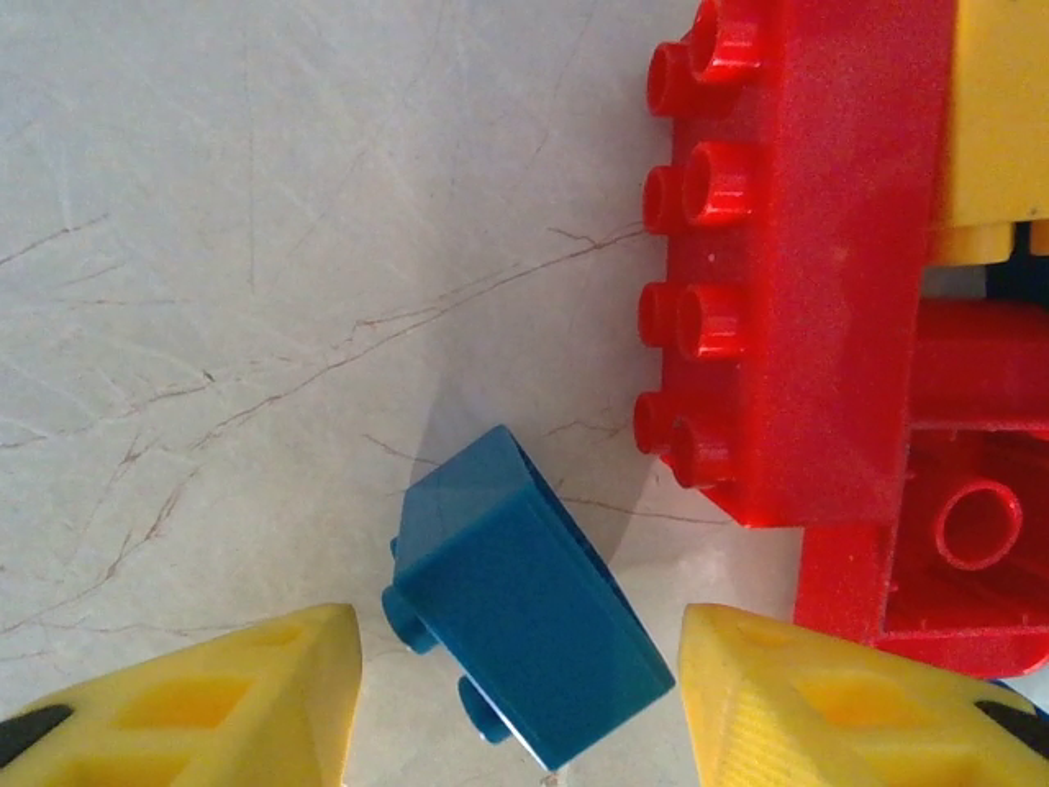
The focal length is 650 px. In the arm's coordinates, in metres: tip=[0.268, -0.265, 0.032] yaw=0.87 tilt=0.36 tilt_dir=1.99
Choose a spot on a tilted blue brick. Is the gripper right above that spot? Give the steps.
Tilted blue brick: at (525, 623)
Spot straight below the gripper: (520, 639)
Offset right in the picture ≈ -0.003 m
Offset up in the picture ≈ 0.012 m
Picture right, in the arm's axes = (cos(yaw), sin(yaw)) = (cos(0.87), sin(0.87)) = (0.645, 0.764)
Picture up, in the arm's axes = (-sin(yaw), cos(yaw)) = (-0.764, 0.645)
Move = offset right × picture right + offset up × picture up = -0.003 × (0.645, 0.764) + 0.012 × (-0.764, 0.645) = (-0.011, 0.005) m
Target = tip + move = (0.268, -0.265) + (-0.011, 0.005) = (0.257, -0.260) m
Distance to move = √((-0.011)² + 0.005²) = 0.012 m
Lined up (within 0.02 m)? 0.012 < 0.02, so yes
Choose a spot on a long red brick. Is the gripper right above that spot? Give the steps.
Long red brick: at (803, 263)
Spot straight below the gripper: (520, 639)
Offset right in the picture ≈ 0.029 m
Offset up in the picture ≈ 0.053 m
Picture right, in the arm's axes = (cos(yaw), sin(yaw)) = (cos(0.87), sin(0.87)) = (0.645, 0.764)
Picture up, in the arm's axes = (-sin(yaw), cos(yaw)) = (-0.764, 0.645)
Move = offset right × picture right + offset up × picture up = 0.029 × (0.645, 0.764) + 0.053 × (-0.764, 0.645) = (-0.022, 0.056) m
Target = tip + move = (0.268, -0.265) + (-0.022, 0.056) = (0.246, -0.209) m
Distance to move = √((-0.022)² + 0.056²) = 0.060 m
Lined up (within 0.02 m)? 0.060 ≥ 0.02, so no
